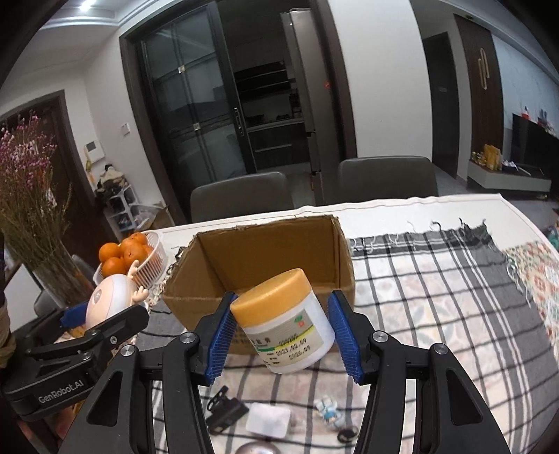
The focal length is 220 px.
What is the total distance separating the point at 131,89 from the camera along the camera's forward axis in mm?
1034

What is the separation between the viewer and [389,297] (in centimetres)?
33.9

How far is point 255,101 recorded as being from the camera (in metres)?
2.973

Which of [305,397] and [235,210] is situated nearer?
[305,397]

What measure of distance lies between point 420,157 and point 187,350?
818 mm

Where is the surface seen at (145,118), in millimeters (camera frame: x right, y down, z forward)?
(-1088, -972, 1248)

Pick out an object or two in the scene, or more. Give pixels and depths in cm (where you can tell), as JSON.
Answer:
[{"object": "flower vase", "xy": [52, 265]}, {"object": "yellow lid", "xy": [272, 300], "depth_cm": 8.8}, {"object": "small figurine", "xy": [330, 412], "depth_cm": 19.6}]

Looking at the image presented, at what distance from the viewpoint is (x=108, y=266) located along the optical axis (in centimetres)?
39.6

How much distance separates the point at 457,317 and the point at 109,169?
2.323 meters

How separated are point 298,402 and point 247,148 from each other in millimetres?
1509

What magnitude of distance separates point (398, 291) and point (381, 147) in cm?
122.1

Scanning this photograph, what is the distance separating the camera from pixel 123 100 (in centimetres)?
107.5

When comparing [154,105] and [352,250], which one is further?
[154,105]

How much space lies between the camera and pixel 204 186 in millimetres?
715

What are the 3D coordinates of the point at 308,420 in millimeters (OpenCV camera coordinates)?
(33, 235, 206)

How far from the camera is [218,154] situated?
1.488 meters

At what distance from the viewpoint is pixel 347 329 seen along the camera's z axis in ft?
0.273

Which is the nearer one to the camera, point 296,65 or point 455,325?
point 455,325
